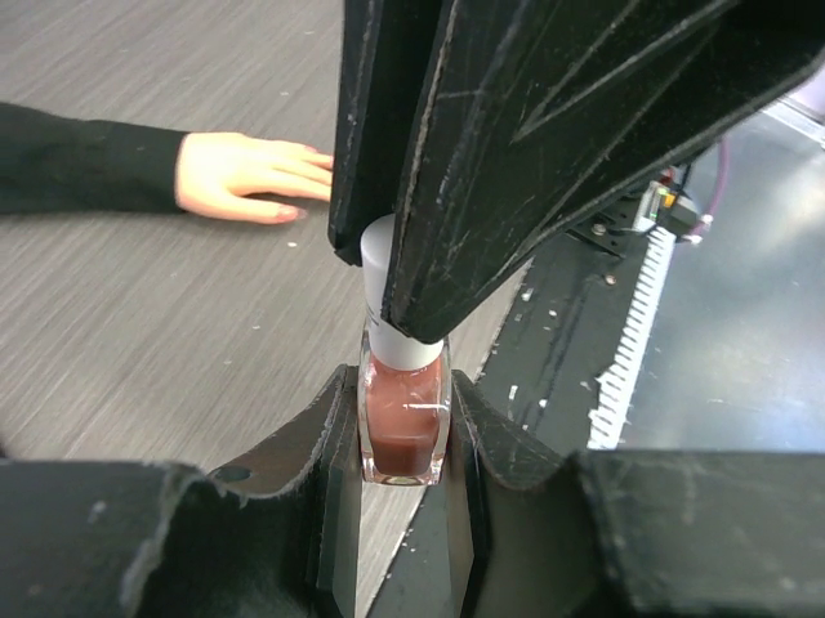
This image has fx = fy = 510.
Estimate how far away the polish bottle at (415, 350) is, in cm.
11.4
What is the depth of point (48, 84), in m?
0.44
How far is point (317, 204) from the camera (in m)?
0.45
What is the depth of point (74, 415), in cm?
33.7
